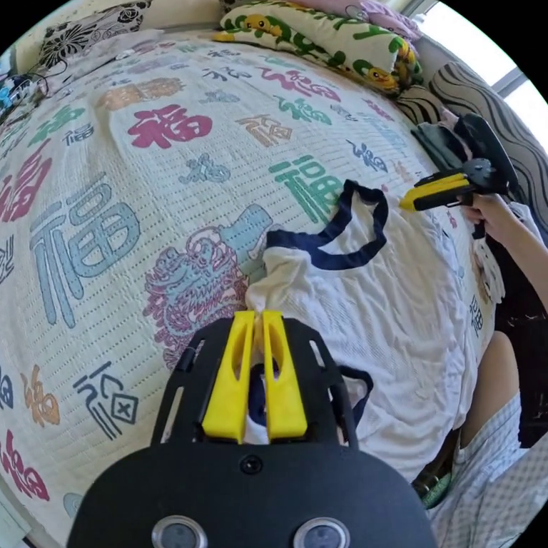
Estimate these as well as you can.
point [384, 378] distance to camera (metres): 0.187
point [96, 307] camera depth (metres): 0.125
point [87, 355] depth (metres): 0.109
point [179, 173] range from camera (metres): 0.188
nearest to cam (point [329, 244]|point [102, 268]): point [102, 268]
